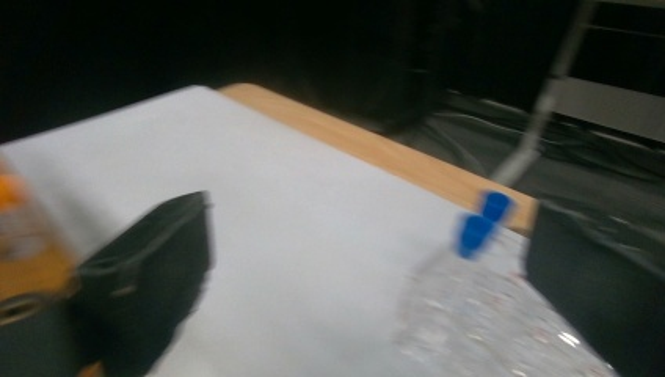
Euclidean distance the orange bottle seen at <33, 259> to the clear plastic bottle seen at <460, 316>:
10.5 inches.
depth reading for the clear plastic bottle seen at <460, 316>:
9.7 inches.
